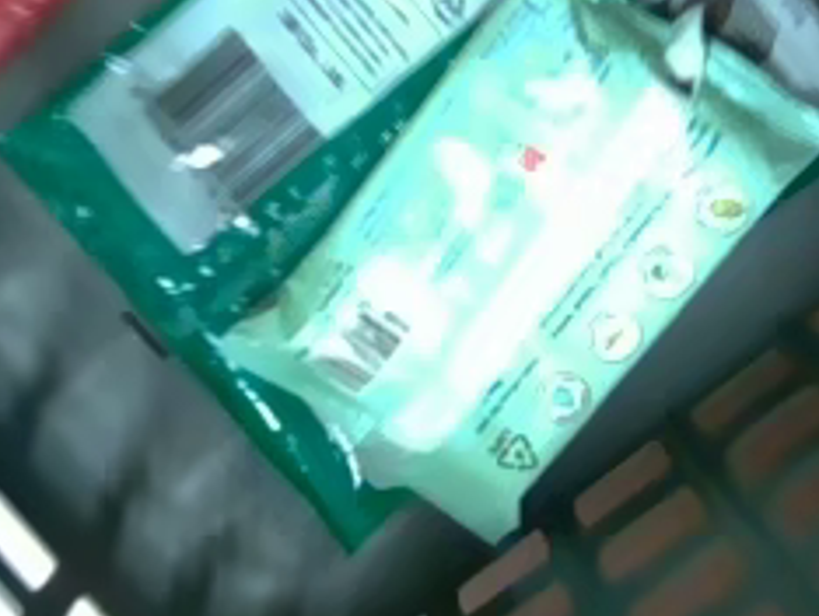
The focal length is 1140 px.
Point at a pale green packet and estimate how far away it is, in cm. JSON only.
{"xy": [575, 180], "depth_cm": 25.5}
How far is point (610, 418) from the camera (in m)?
0.284
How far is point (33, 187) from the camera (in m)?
0.286
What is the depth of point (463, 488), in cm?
27.2
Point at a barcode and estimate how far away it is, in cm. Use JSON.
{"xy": [239, 134], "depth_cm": 28.1}
